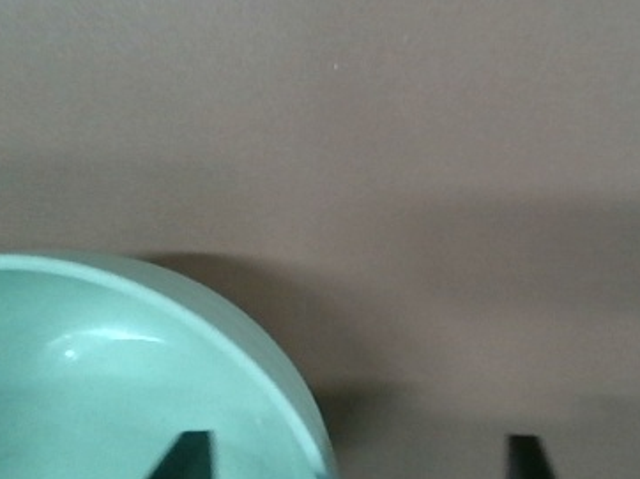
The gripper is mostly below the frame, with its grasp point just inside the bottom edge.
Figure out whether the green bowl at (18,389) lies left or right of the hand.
left
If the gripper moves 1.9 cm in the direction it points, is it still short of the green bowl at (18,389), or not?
yes
